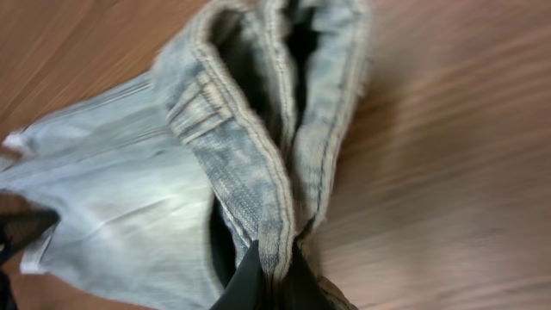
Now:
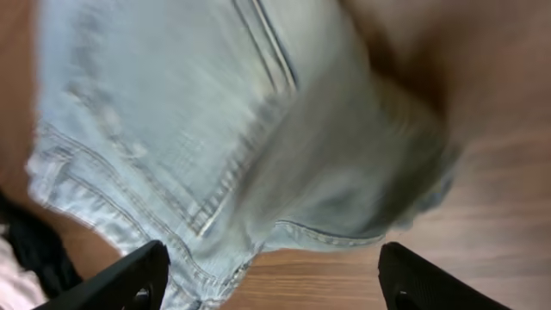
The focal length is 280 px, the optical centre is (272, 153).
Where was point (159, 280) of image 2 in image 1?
on the gripper
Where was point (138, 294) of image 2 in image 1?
on the gripper
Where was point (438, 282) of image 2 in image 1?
on the gripper
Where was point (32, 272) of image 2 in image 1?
out of view
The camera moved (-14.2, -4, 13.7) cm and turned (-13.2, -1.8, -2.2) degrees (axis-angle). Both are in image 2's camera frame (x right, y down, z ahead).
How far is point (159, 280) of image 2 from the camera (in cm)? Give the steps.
Same point in image 1: it moves with the camera, so can't triangulate
Depth by eye ~ 8.9 cm
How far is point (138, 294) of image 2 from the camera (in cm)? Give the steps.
Same point in image 1: it moves with the camera, so can't triangulate
Depth by eye ~ 7.7 cm
